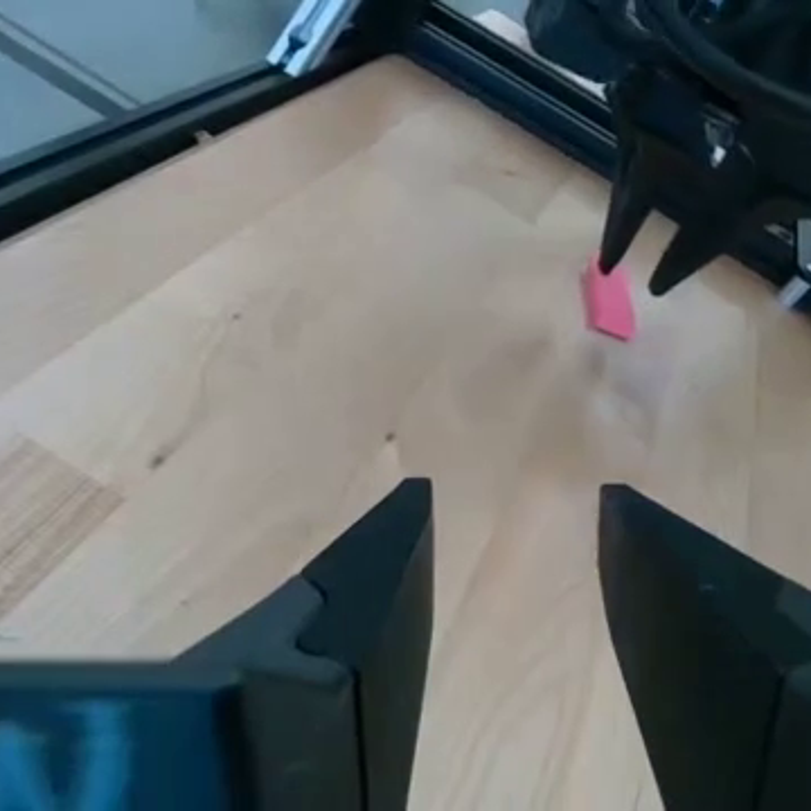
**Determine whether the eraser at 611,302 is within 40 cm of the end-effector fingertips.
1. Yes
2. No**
1.

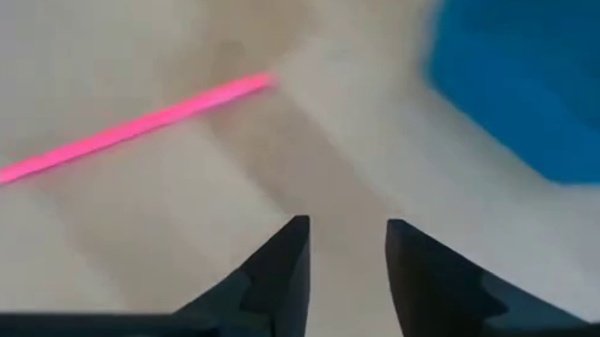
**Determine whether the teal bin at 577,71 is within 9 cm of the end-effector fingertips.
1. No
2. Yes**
1.

